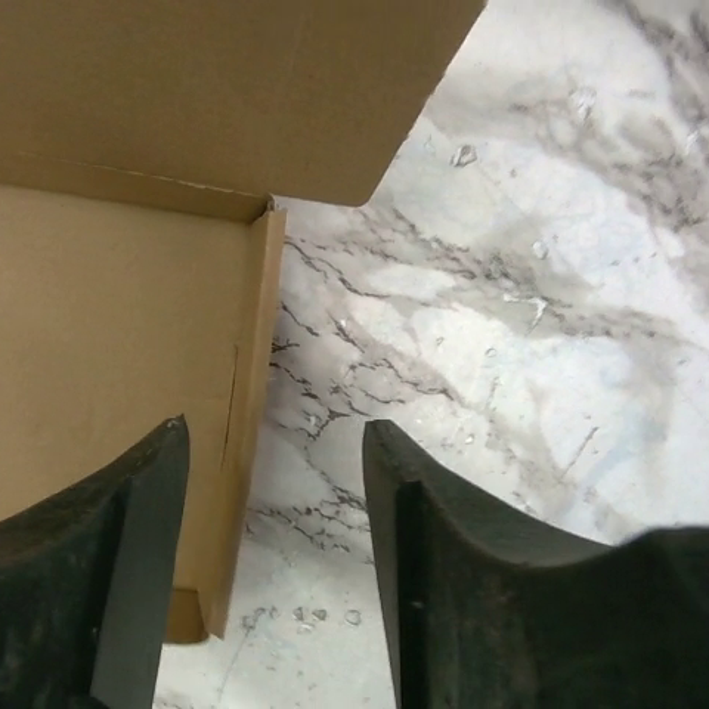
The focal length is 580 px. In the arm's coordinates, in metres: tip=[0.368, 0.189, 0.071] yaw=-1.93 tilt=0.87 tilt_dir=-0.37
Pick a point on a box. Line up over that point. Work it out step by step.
Box: pixel (55, 237)
Spot straight below the gripper: (277, 409)
Offset right in the image ≈ -0.073 m
Offset up in the image ≈ 0.058 m
Image right, in the arm's axes = (cos(yaw), sin(yaw)) = (cos(-1.93), sin(-1.93)) = (-0.352, -0.936)
Image up, in the arm's axes = (-sin(yaw), cos(yaw)) = (0.936, -0.352)
Move = offset right × image right + offset up × image up = -0.073 × (-0.352, -0.936) + 0.058 × (0.936, -0.352) = (0.080, 0.048) m
New position = tip + move = (0.368, 0.189) + (0.080, 0.048) = (0.448, 0.237) m
Length of the move = √(0.080² + 0.048²) = 0.093 m
Already lined up (within 0.02 m)? 0.093 ≥ 0.02, so no
